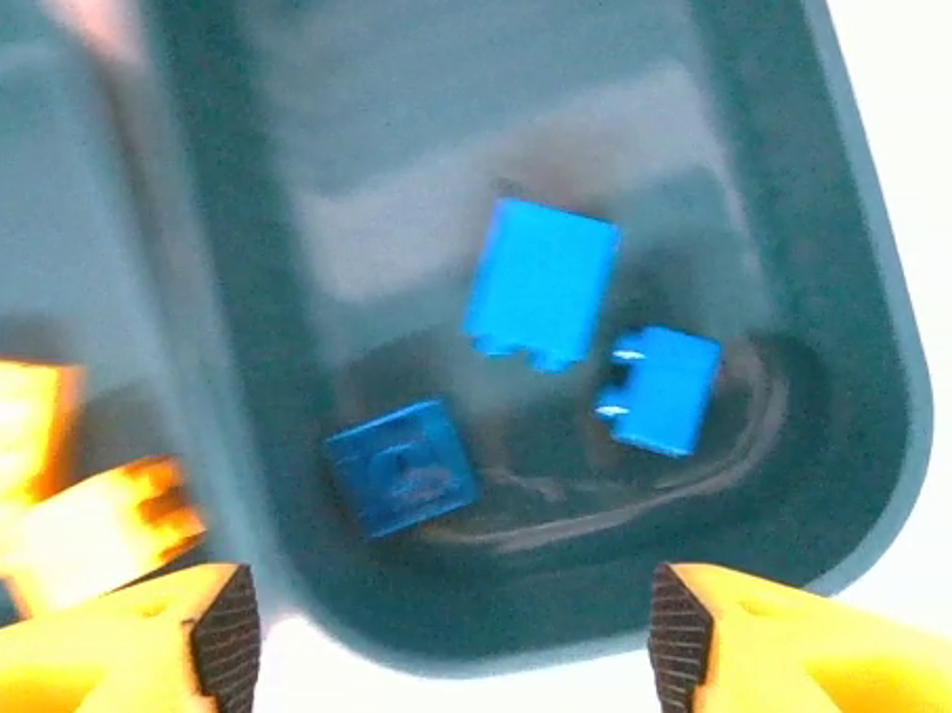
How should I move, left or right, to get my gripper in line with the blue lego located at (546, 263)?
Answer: right
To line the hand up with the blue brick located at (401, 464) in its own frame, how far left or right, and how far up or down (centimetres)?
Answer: left by 1.5, down by 7.7
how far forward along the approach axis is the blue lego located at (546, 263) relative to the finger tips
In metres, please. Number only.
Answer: 0.141
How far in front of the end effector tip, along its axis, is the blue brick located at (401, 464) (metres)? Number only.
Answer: 0.127
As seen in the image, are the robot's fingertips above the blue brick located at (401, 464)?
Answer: no
